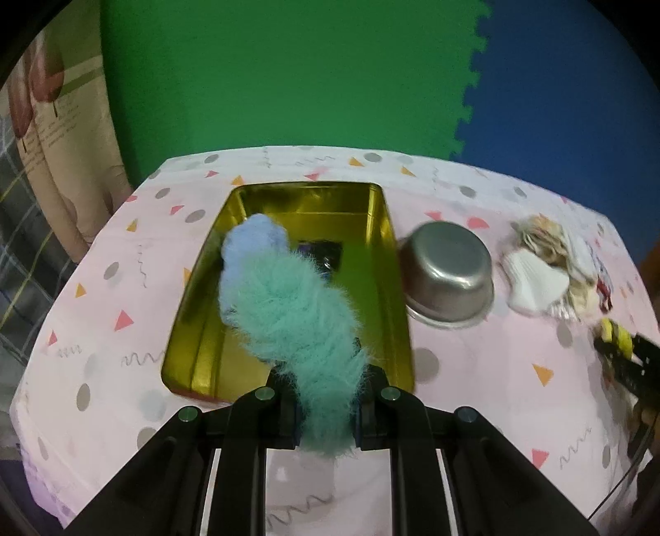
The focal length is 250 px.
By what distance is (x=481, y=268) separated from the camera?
0.692 feet

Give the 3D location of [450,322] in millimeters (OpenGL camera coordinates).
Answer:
(116, -40, -221)

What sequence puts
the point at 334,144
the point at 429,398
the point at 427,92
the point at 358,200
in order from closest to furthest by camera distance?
1. the point at 429,398
2. the point at 358,200
3. the point at 427,92
4. the point at 334,144

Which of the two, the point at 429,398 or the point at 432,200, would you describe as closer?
the point at 429,398

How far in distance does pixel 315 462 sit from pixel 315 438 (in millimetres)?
105

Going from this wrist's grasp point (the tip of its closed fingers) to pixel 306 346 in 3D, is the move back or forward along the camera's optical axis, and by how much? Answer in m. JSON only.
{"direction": "back", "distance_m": 0.025}

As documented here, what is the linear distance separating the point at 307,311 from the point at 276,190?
0.216 m

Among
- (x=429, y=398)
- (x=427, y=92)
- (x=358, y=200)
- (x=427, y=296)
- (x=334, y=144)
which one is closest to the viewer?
(x=429, y=398)

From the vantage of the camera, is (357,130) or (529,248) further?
(357,130)

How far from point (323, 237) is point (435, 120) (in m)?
0.325

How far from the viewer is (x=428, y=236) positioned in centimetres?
23.4

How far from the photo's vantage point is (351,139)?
0.423 meters

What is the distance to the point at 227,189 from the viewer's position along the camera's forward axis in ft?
1.170

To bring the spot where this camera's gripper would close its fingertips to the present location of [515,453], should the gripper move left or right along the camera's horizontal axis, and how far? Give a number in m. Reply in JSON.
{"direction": "right", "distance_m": 0.053}

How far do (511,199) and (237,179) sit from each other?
472 mm

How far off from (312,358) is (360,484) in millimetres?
127

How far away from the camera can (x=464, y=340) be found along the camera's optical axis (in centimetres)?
21.1

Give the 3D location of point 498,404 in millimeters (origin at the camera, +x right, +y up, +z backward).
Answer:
(152, -110, -169)

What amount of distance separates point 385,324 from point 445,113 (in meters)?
0.403

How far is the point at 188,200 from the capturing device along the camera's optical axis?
348mm

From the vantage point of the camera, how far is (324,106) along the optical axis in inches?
14.95

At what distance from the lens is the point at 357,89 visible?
34.8 centimetres

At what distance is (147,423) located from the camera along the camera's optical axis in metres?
0.160

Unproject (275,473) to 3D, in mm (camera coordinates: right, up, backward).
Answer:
(-40, -144, -147)

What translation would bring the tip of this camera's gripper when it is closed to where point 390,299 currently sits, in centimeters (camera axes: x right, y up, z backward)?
(5.3, 1.8, -8.1)

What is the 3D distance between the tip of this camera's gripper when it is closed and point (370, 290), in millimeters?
124

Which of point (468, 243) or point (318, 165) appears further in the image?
point (318, 165)
